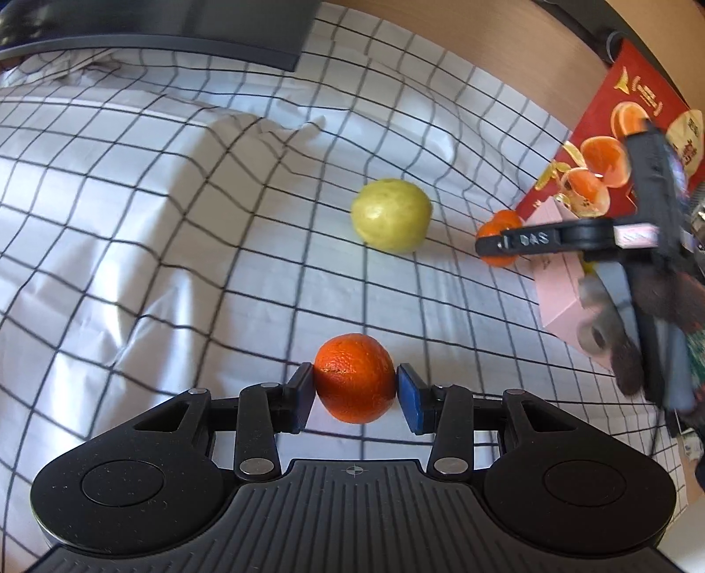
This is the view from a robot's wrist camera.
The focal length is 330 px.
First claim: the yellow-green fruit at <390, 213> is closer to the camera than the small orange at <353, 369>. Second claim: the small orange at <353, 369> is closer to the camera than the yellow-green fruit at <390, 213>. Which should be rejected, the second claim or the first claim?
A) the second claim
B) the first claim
B
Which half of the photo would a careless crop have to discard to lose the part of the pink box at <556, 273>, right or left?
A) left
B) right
B
